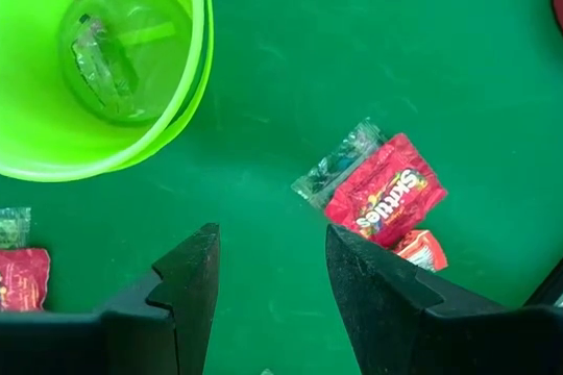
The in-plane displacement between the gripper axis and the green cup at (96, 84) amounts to 120 mm to the left and 39 mm up.
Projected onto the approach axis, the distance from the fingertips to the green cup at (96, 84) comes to 153 mm.
